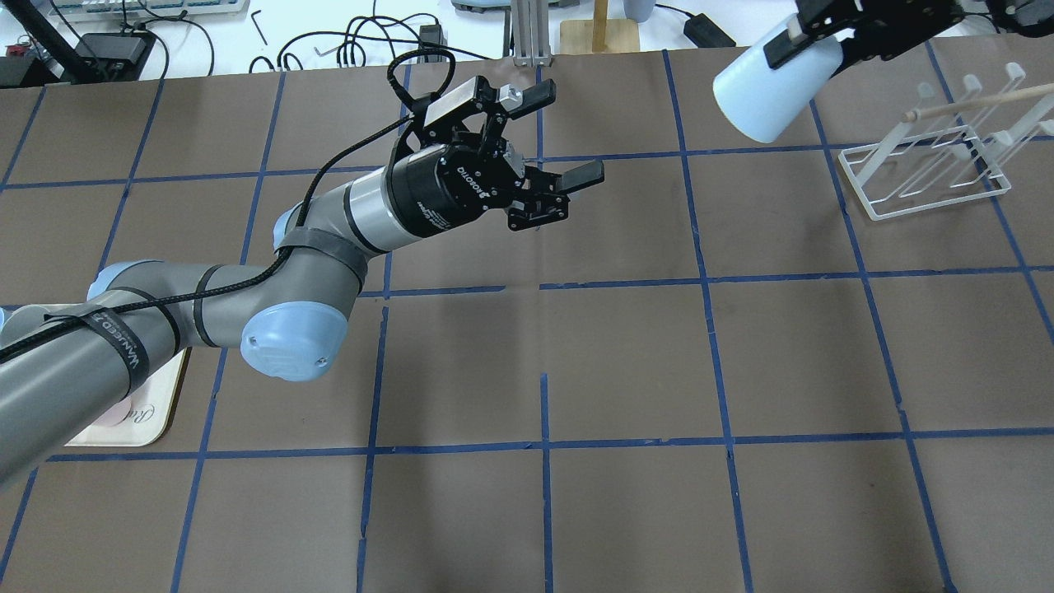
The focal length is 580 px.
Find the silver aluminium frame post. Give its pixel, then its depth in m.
(531, 18), 0.970 m
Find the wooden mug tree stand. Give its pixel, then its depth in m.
(601, 34), 1.148 m
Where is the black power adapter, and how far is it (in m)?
(100, 57), 1.222 m
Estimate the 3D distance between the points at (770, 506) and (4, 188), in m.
1.364
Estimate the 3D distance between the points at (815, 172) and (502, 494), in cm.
70.9
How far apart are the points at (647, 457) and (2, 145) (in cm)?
127.7
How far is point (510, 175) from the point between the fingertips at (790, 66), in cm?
25.2
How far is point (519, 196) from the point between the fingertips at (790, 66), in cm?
25.3
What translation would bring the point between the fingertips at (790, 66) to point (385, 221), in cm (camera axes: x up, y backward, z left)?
-12.8, -2.6, 34.8
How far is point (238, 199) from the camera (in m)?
0.988
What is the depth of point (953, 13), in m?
0.436
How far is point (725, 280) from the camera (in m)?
0.871
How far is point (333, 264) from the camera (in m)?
0.512
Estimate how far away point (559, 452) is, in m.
0.777
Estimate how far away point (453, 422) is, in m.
0.802
